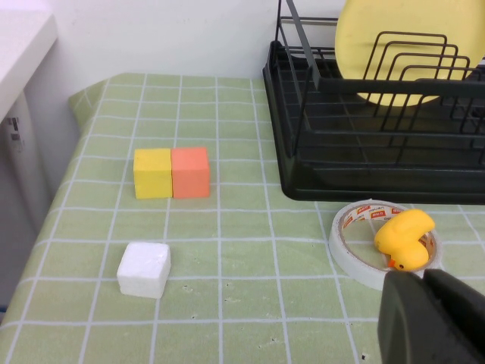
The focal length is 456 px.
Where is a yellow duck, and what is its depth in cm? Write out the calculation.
Position in the image: (404, 238)
Edges: (388, 256), (434, 224)
Span in pixels = √((434 - 388)² + (256 - 224)²) = 56 px
Real span ≈ 4.9 cm
Distance from the camera = focal length · real span / span in pixels = 456 · 4.9 / 56 = 39.9 cm
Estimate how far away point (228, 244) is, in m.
0.428
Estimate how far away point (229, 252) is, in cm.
42.1
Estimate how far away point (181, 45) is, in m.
0.697
